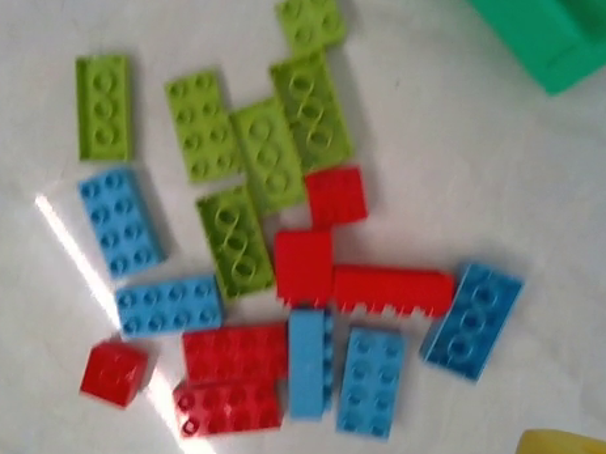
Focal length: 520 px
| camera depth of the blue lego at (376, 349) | 29.8cm. |
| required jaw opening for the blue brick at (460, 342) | 3.0cm. |
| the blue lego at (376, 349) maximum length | 6.3cm. |
